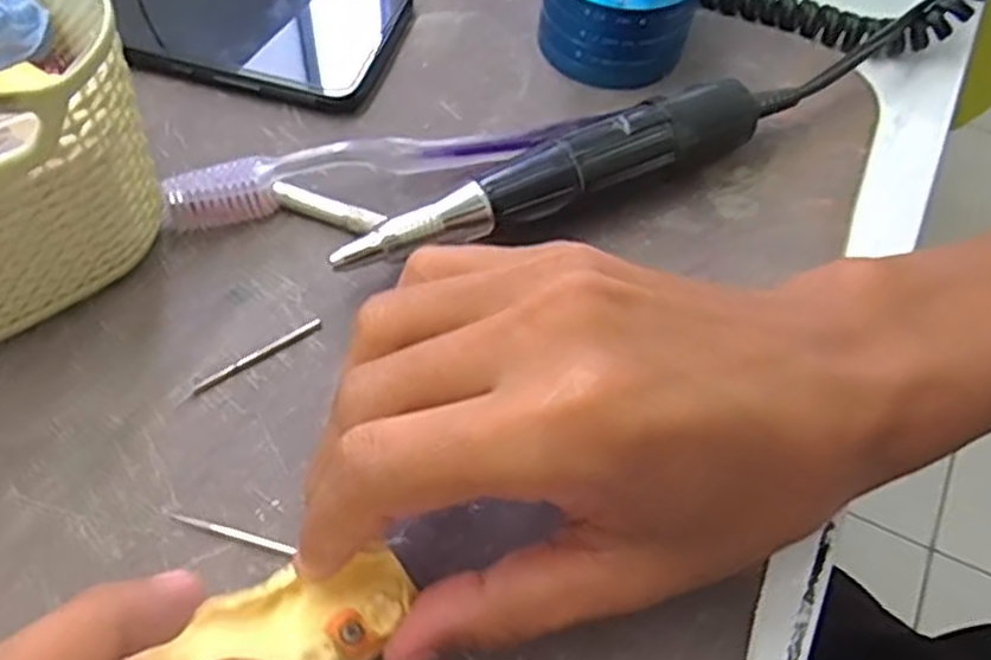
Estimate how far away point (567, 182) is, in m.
0.27
